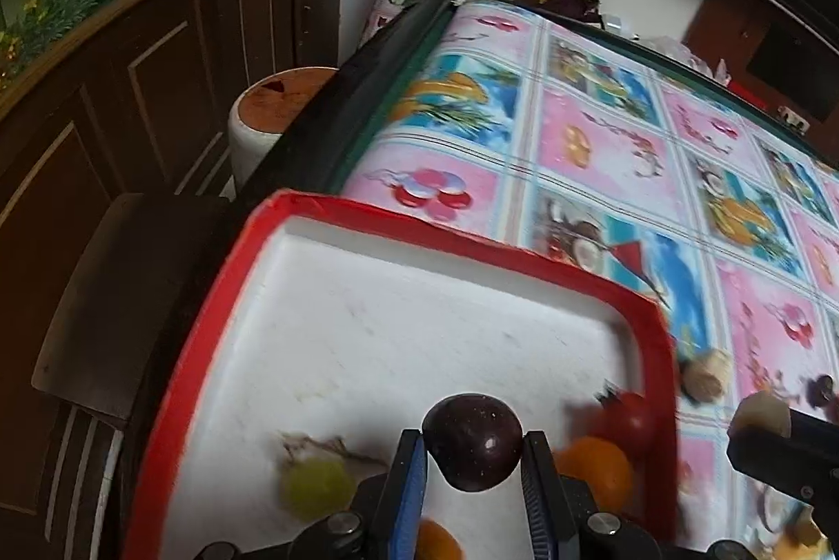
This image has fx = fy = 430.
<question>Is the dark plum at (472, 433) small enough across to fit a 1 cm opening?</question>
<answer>No.</answer>
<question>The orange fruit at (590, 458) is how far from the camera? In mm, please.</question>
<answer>150 mm.</answer>
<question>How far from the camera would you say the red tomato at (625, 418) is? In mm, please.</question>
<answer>167 mm.</answer>
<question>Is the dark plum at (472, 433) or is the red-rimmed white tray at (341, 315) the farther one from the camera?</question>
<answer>The red-rimmed white tray.</answer>
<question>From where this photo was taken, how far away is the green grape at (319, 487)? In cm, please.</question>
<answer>12.9 cm.</answer>
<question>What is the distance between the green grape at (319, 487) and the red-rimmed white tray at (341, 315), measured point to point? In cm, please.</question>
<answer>7.9 cm.</answer>
